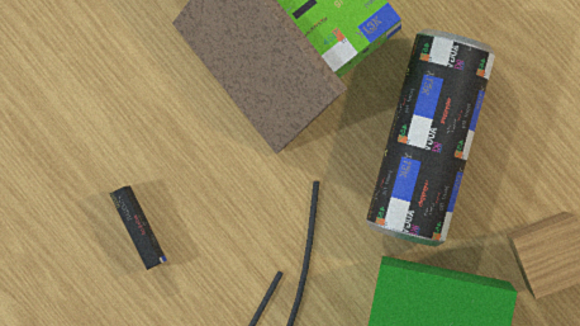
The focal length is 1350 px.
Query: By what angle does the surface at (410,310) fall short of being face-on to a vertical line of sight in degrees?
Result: 0
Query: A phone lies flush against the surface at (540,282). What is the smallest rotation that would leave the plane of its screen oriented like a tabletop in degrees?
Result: 0
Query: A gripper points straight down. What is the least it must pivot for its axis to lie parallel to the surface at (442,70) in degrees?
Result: 81
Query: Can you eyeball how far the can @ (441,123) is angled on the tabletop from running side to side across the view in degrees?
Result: 75
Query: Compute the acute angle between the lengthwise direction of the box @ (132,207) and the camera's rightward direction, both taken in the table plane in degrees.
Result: 63
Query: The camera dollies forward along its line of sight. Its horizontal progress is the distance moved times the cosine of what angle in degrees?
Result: 85
